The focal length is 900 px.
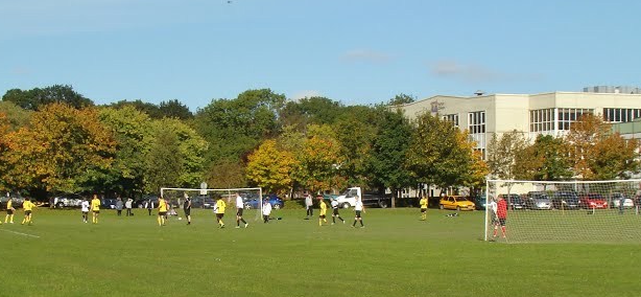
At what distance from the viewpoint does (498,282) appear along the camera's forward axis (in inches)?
756

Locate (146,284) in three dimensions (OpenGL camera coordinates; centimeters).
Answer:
(-366, -287, -1892)

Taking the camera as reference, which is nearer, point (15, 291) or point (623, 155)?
point (15, 291)

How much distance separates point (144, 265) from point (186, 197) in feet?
101

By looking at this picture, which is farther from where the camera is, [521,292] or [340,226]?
[340,226]

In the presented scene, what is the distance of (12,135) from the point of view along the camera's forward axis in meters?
78.5

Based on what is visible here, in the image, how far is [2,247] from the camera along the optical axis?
29.5 meters

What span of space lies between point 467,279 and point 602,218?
901 inches

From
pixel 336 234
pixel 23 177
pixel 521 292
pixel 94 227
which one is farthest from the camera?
pixel 23 177

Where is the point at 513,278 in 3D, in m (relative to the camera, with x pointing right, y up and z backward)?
(4.25, -2.87, -19.98)

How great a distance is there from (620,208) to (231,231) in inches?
702

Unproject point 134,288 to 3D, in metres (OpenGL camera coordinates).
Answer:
(-3.82, -2.86, -18.42)

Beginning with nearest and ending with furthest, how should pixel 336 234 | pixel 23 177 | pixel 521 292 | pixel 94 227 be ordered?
pixel 521 292 < pixel 336 234 < pixel 94 227 < pixel 23 177

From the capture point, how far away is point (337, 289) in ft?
59.9

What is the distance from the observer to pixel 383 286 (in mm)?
18682

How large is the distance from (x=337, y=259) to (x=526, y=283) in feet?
22.5

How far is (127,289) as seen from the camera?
18278mm

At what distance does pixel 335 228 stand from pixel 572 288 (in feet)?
90.0

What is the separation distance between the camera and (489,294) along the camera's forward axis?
686 inches

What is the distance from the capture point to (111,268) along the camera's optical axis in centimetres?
2236

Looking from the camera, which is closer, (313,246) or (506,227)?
(313,246)

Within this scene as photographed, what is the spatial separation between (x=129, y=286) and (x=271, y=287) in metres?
2.98

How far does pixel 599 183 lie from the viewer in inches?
1631
